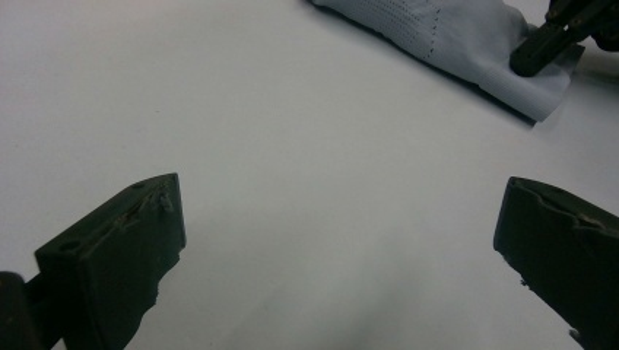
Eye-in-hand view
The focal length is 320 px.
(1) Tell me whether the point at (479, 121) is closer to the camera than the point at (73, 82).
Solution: no
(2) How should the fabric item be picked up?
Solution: Pinch an edge and lift gently.
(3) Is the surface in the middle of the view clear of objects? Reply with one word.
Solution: Yes
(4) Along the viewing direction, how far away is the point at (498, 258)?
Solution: Approximately 162 mm.
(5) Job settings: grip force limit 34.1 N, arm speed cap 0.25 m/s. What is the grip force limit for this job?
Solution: The grip force limit is 34.1 N.
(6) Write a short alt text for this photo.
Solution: A robot's wrist camera looks past two dark gripper fingers at a grey cloth on a pale surface.
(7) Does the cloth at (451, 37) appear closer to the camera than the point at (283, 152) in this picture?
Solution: no
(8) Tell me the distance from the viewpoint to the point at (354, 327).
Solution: Somewhere near 131 mm.
